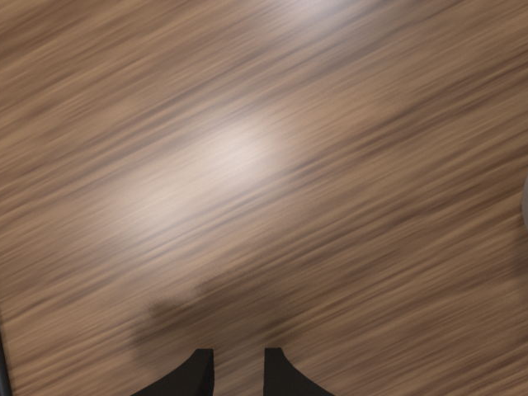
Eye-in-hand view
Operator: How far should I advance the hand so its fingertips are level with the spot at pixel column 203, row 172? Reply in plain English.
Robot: Roughly 0.7cm ahead of the tips.
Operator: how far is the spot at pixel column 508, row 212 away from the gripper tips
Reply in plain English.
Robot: I'd put it at 9.1cm.
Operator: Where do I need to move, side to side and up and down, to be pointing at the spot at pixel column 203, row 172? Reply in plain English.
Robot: I'd say 1.0cm left and 5.7cm up.
